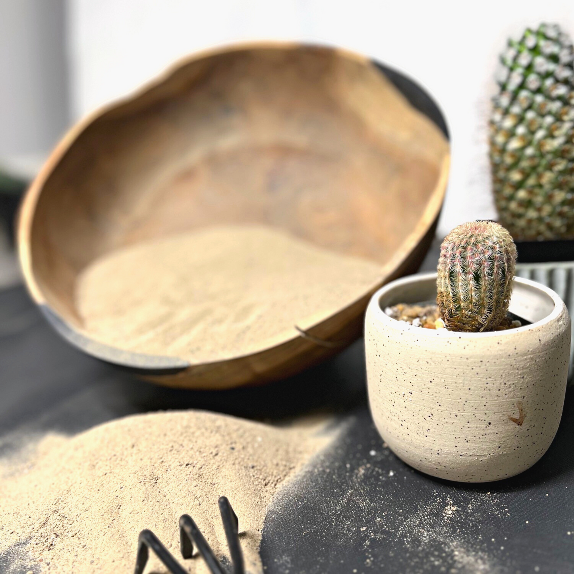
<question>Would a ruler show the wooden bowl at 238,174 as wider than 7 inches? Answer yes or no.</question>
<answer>Yes</answer>
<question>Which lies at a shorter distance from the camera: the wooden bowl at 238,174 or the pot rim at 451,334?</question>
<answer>That's the pot rim.</answer>
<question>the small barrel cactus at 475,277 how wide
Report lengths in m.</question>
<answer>Maybe 0.031 metres.</answer>
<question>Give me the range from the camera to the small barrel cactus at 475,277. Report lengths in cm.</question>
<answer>Maybe 34.6 centimetres.</answer>
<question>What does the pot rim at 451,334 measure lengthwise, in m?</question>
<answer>Looks like 0.083 metres.</answer>
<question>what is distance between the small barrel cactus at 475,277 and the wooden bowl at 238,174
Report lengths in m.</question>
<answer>Approximately 0.262 metres.</answer>
